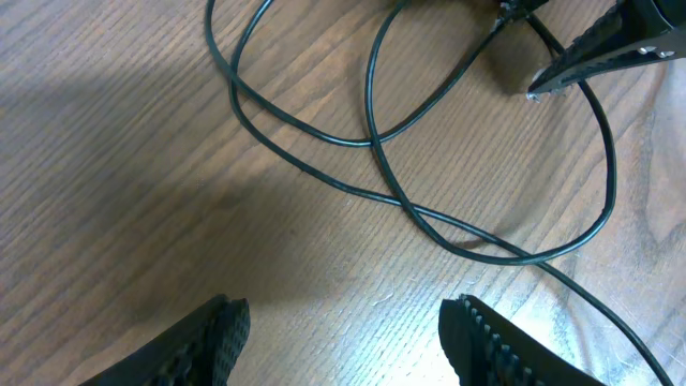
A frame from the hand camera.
- Pixel <450, 175>: less than 10 cm from camera? Answer in JSON.
- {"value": false}
- How far is pixel <15, 245> from where the picture was taken in centimetres? Answer in JSON.
- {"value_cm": 20.7}
- Find the depth of pixel <172, 62>. Answer in centimetres. Answer in JSON.
- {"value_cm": 23.7}
- What is the distance between pixel <15, 245> and pixel <485, 195>, measured point to point in centimetres? Answer in JSON.
- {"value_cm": 29.0}
